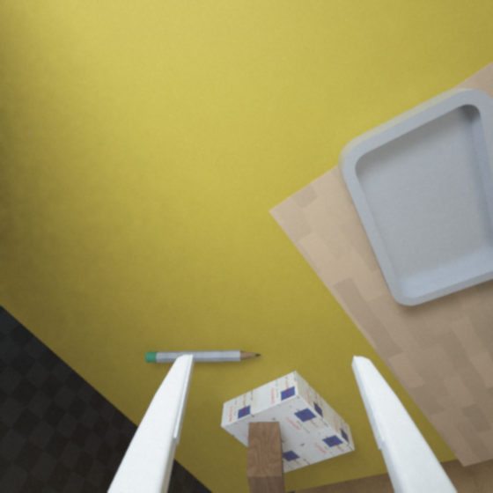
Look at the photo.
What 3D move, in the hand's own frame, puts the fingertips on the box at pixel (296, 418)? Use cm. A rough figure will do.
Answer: 4 centimeters right, 19 centimeters down, 8 centimeters forward
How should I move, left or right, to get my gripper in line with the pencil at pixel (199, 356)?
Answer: Left
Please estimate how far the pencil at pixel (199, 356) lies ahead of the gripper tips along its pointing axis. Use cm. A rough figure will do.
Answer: 11 centimeters
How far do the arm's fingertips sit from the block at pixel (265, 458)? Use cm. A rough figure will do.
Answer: 21 centimeters
